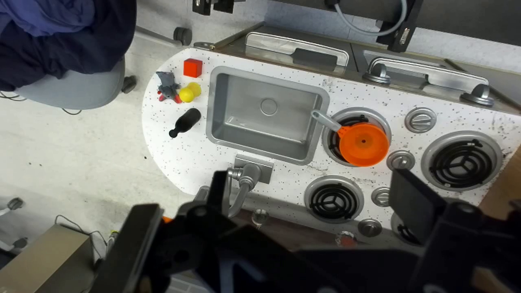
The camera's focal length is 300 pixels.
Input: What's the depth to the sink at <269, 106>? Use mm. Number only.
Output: 700
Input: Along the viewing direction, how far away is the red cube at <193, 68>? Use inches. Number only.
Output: 23.5
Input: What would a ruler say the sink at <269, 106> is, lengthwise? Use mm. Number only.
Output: 250
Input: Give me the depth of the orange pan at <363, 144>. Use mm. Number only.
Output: 593
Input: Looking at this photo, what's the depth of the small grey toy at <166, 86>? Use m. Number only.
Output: 0.631
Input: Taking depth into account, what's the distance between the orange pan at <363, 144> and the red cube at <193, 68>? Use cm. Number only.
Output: 37.2
